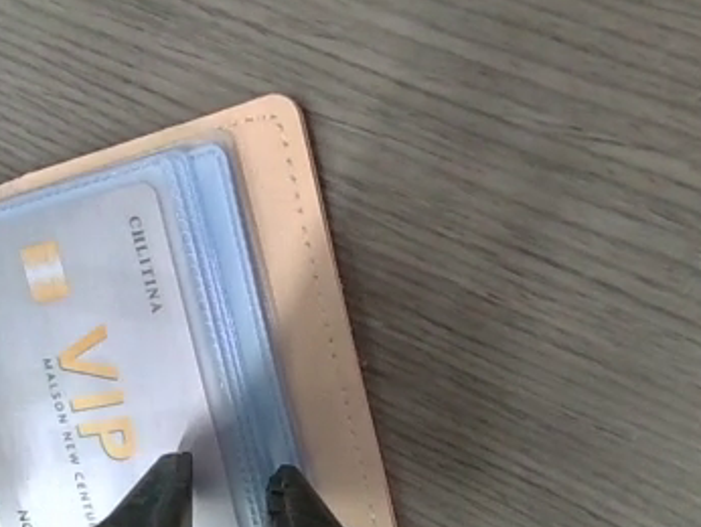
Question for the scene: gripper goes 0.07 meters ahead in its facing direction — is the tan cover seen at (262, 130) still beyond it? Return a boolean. False
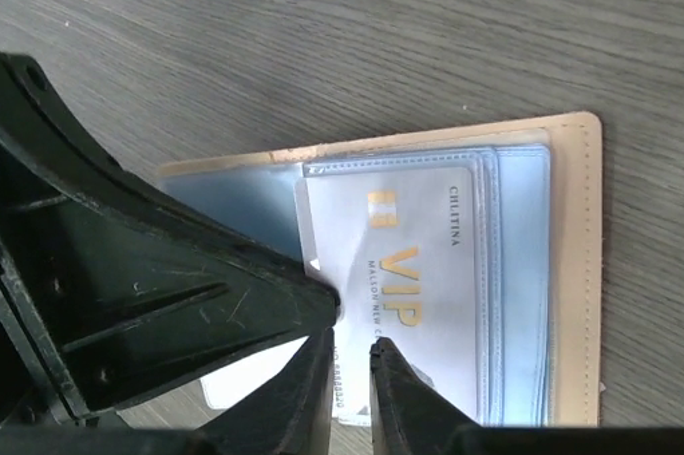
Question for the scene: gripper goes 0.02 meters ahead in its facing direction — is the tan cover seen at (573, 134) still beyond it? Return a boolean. True
